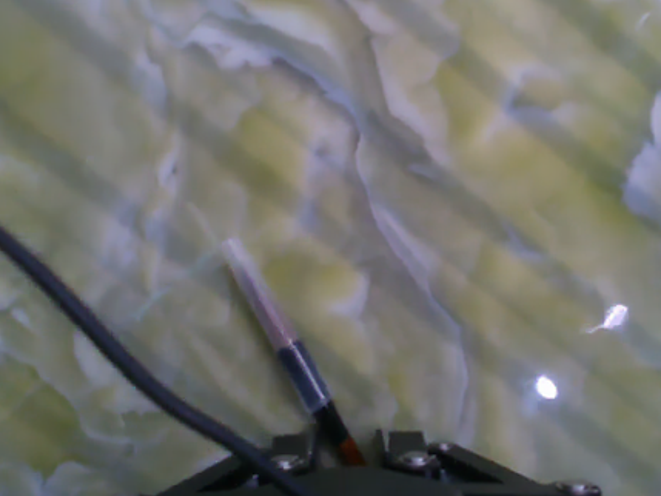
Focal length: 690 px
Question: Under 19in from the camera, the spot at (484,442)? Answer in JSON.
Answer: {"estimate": true}

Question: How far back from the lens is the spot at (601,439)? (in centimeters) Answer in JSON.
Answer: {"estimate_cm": 26.5}

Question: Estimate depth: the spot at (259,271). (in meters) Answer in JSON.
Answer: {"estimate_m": 0.258}

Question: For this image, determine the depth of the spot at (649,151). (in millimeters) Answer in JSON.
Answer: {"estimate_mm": 257}

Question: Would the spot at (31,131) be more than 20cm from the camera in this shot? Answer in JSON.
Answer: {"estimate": true}

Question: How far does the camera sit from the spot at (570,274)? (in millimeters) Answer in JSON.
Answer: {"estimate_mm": 260}

